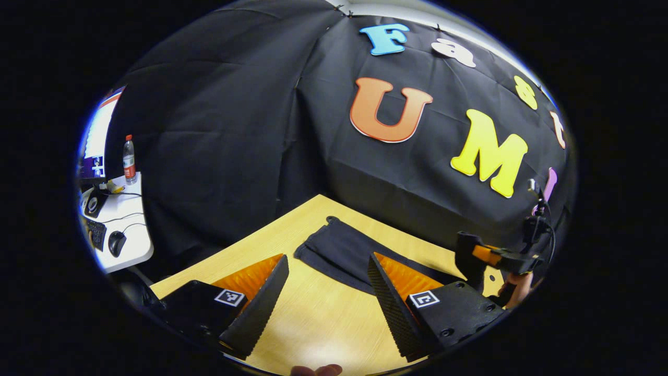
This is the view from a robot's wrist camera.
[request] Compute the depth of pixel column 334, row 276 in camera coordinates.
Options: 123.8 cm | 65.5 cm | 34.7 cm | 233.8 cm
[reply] 34.7 cm
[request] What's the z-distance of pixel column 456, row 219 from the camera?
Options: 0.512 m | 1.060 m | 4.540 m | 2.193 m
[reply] 0.512 m
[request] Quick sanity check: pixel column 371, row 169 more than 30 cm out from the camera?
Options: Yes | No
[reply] Yes
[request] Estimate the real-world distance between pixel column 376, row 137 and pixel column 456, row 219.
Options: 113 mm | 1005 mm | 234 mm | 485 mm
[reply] 485 mm
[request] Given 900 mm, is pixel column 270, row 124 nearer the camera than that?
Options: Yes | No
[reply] Yes
